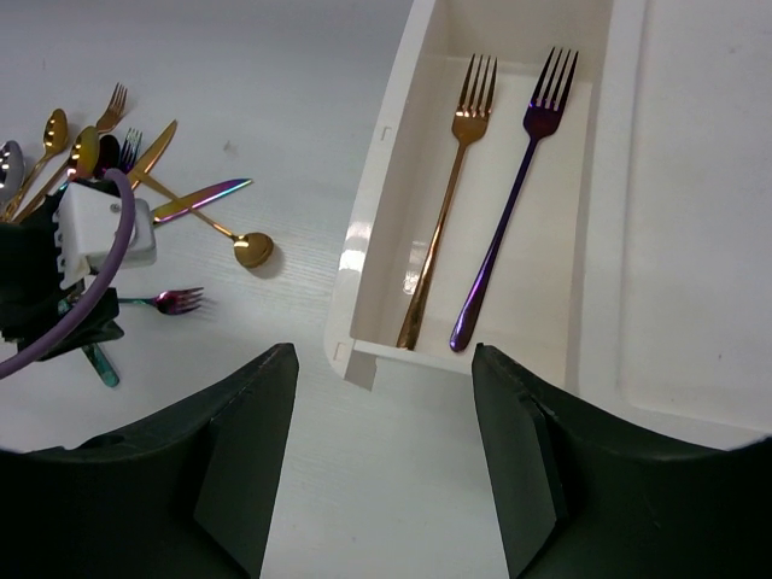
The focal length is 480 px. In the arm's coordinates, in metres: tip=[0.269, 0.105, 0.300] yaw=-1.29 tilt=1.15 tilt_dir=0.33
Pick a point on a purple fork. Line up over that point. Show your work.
Purple fork: pixel (507, 217)
Going straight down, the gripper lands at: (418, 404)
Offset right in the picture ≈ 0.064 m
Offset up in the picture ≈ 0.107 m
Picture right, in the arm's axes = (cos(yaw), sin(yaw)) = (cos(-1.29), sin(-1.29)) = (0.277, -0.961)
Picture up, in the arm's axes = (-sin(yaw), cos(yaw)) = (0.961, 0.277)
Move = offset right × picture right + offset up × picture up = 0.064 × (0.277, -0.961) + 0.107 × (0.961, 0.277) = (0.121, -0.032) m
Goal = tip + move = (0.269, 0.105) + (0.121, -0.032) = (0.390, 0.073) m
Distance to move = √(0.121² + (-0.032)²) = 0.125 m
Lined up before moving (within 0.02 m)? 0.125 ≥ 0.02, so no
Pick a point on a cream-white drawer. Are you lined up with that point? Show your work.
Cream-white drawer: pixel (376, 205)
Going straight down, the gripper lands at: (418, 404)
Offset right in the picture ≈ -0.012 m
Offset up in the picture ≈ 0.092 m
Picture right, in the arm's axes = (cos(yaw), sin(yaw)) = (cos(-1.29), sin(-1.29)) = (0.277, -0.961)
Picture up, in the arm's axes = (-sin(yaw), cos(yaw)) = (0.961, 0.277)
Move = offset right × picture right + offset up × picture up = -0.012 × (0.277, -0.961) + 0.092 × (0.961, 0.277) = (0.085, 0.037) m
Goal = tip + move = (0.269, 0.105) + (0.085, 0.037) = (0.354, 0.142) m
Distance to move = √(0.085² + 0.037²) = 0.093 m
Lined up (within 0.02 m)? 0.093 ≥ 0.02, so no
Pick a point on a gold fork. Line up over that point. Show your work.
Gold fork: pixel (444, 217)
Going straight down, the gripper lands at: (418, 404)
Offset right in the picture ≈ 0.026 m
Offset up in the picture ≈ 0.110 m
Picture right, in the arm's axes = (cos(yaw), sin(yaw)) = (cos(-1.29), sin(-1.29)) = (0.277, -0.961)
Picture up, in the arm's axes = (-sin(yaw), cos(yaw)) = (0.961, 0.277)
Move = offset right × picture right + offset up × picture up = 0.026 × (0.277, -0.961) + 0.110 × (0.961, 0.277) = (0.113, 0.005) m
Goal = tip + move = (0.269, 0.105) + (0.113, 0.005) = (0.382, 0.110) m
Distance to move = √(0.113² + 0.005²) = 0.113 m
Lined up before moving (within 0.02 m)? 0.113 ≥ 0.02, so no
